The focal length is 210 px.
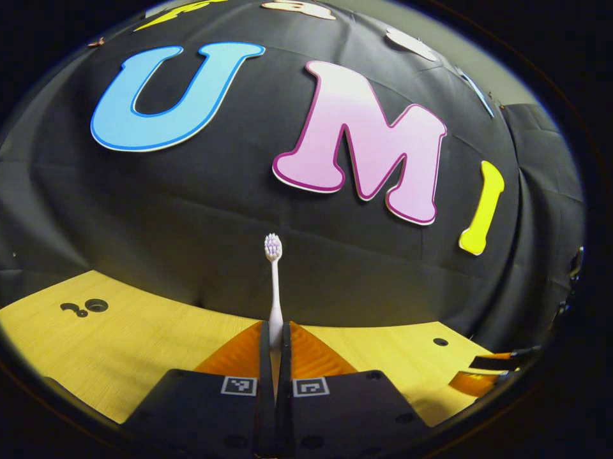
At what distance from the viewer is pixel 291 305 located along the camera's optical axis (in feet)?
1.280

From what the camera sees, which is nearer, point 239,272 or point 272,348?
point 272,348

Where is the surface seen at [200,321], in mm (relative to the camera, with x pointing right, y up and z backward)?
(-205, -211, -328)

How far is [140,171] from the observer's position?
0.244 meters

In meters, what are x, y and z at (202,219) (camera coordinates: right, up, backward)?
(-0.169, 0.019, -0.300)

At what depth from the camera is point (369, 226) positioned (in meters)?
0.363

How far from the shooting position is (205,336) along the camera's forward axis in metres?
0.288

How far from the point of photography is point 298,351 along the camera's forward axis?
0.305 feet

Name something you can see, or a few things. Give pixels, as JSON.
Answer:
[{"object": "white toothbrush", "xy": [274, 287]}]

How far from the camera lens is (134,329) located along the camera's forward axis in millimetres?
215

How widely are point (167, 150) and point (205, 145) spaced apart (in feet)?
0.217

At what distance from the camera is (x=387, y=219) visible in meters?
0.366

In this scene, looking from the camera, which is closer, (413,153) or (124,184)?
(124,184)

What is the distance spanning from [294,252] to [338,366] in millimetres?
279

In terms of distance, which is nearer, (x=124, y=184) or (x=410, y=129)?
(x=124, y=184)

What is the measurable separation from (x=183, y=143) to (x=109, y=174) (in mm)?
164

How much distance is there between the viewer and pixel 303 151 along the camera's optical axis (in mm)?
297

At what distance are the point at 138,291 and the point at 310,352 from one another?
45.3 cm
